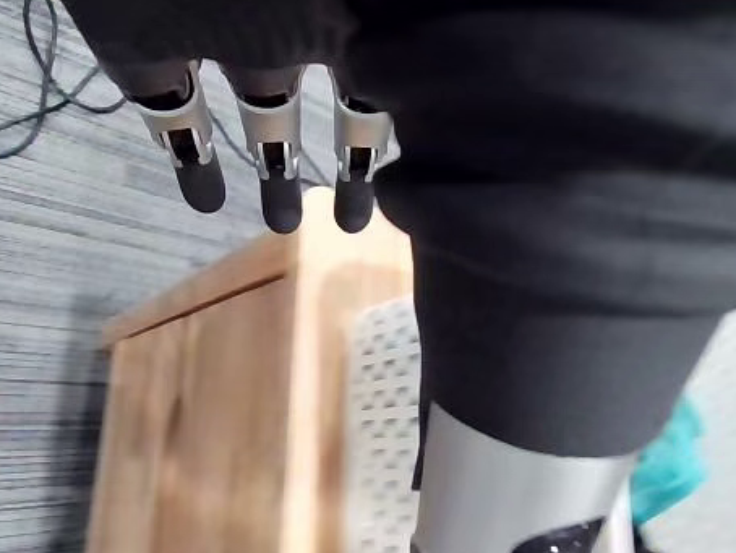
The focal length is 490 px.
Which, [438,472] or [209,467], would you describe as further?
[209,467]

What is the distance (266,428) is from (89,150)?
493 mm

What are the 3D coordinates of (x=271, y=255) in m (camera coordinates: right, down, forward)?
(-0.061, -0.013, 0.309)

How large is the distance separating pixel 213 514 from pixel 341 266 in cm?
18.6

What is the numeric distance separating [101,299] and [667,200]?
637 millimetres

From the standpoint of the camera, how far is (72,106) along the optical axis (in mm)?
606

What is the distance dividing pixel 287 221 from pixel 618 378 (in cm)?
15.3

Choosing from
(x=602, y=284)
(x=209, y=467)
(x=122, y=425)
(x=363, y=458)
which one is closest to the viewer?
(x=602, y=284)

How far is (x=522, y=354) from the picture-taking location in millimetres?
61

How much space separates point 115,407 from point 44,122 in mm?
344

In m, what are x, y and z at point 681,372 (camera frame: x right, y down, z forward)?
(0.041, 0.013, 0.064)

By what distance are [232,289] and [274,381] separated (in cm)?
9.4

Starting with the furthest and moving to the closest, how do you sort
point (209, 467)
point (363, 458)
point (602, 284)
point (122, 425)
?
point (122, 425), point (209, 467), point (363, 458), point (602, 284)

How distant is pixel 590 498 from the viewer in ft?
0.219

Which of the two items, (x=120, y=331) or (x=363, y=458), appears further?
(x=120, y=331)

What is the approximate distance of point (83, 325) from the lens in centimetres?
56.7

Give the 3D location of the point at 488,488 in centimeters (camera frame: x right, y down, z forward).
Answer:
(1.7, 3.0, 6.9)

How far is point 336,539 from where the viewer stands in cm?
24.3

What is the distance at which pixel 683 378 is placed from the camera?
0.065 meters

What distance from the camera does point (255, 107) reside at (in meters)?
0.145

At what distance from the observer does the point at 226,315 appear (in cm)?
35.4

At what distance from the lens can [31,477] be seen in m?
0.509

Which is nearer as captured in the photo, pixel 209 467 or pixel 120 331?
pixel 209 467
